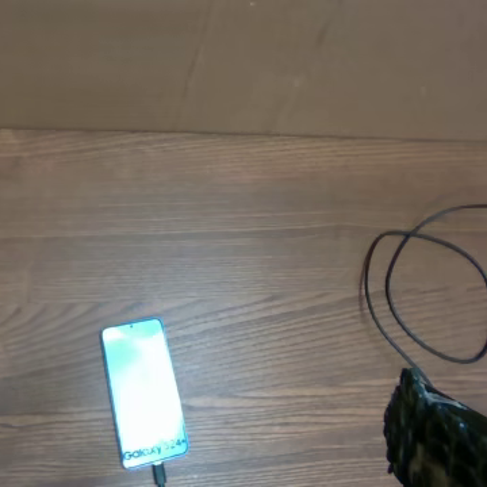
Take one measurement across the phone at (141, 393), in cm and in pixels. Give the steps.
True span ≈ 7.5 cm
Edges: (112, 399), (175, 387)
Span in pixels = √((175 - 112)² + (399 - 387)²) = 64 px
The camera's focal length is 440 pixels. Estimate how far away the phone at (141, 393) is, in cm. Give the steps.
Depth = focal length × true span / span in pixels = 440 × 7.5 / 64 = 51.6 cm
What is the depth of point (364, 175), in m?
0.695
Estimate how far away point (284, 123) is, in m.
0.670
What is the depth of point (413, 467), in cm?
8.9
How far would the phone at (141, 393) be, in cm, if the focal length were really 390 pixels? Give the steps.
Depth = focal length × true span / span in pixels = 390 × 7.5 / 64 = 45.7 cm
